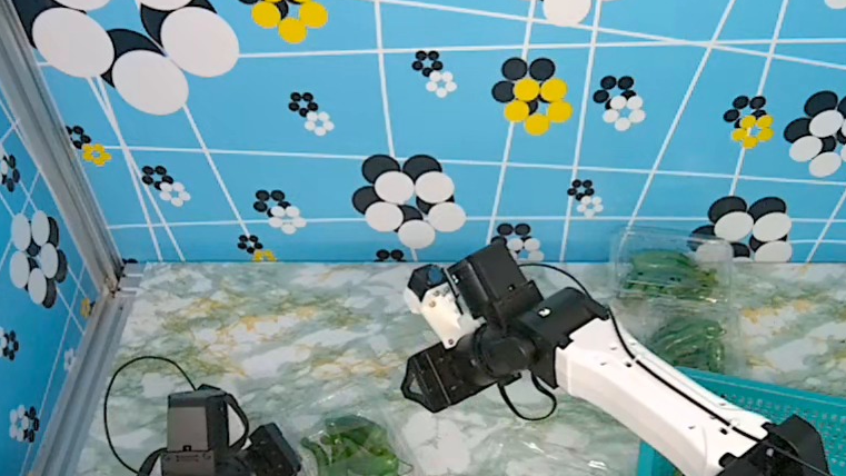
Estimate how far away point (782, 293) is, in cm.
119.8
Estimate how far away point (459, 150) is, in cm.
111.7
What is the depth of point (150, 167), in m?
1.134
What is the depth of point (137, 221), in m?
1.200
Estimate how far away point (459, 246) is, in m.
1.235
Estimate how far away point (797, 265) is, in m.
1.244
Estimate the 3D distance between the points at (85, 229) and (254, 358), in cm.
32.8
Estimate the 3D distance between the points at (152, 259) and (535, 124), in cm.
61.3
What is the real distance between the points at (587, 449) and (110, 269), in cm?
76.1
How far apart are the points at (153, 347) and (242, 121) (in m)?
0.334
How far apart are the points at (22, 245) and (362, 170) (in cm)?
44.8
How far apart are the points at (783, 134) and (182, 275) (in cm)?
87.3
